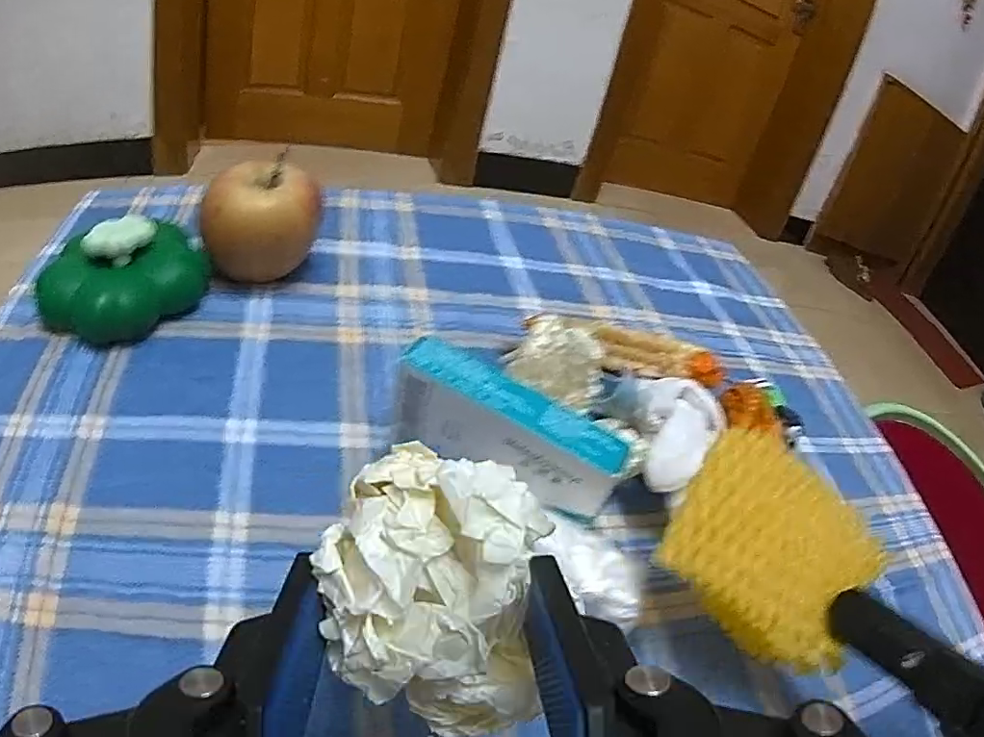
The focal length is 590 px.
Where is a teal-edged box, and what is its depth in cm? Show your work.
Position in the image: (518, 428)
Edges: (398, 375), (621, 479)
Apparent span = √((621 - 398)² + (479 - 375)²) = 246 px
Physical span ≈ 8.7 cm
Distance = focal length × physical span / apparent span = 590 × 8.7 / 246 = 20.9 cm
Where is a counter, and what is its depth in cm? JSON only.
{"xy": [104, 476], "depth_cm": 20.7}
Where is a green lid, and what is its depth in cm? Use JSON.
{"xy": [120, 281], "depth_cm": 25.5}
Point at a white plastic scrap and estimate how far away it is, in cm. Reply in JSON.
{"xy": [600, 572], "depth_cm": 18.6}
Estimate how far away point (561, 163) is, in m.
1.756
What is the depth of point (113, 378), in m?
0.244
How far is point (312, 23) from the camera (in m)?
1.513
